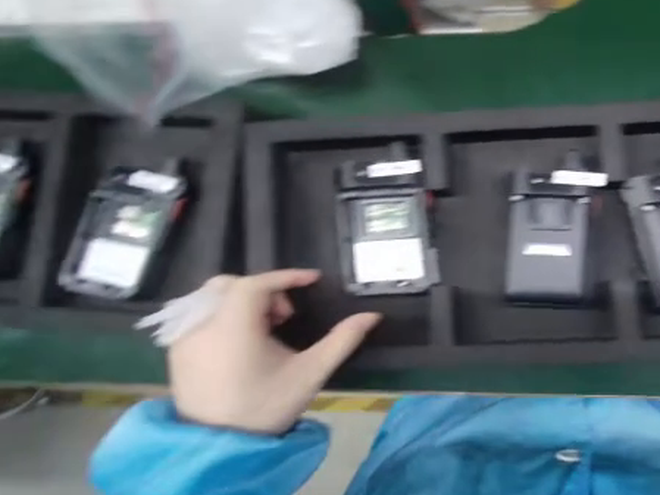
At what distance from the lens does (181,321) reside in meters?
0.289

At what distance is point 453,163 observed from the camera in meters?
0.318

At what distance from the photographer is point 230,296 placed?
28.7 centimetres

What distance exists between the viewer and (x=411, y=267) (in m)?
0.310

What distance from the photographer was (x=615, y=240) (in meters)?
0.252

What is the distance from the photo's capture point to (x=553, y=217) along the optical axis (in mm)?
261

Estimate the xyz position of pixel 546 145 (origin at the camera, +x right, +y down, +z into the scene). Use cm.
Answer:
(14.1, -9.5, 29.5)

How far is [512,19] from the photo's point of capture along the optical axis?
0.338 m

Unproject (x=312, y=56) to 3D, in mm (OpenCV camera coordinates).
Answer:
(-6, -154, 324)

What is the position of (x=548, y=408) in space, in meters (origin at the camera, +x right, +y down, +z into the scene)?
(0.155, 0.162, 0.310)

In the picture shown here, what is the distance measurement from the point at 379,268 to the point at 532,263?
103 millimetres

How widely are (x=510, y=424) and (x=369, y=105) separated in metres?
0.346

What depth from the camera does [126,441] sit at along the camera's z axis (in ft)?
0.864

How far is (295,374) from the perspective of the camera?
0.269 m

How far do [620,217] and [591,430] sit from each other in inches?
8.22
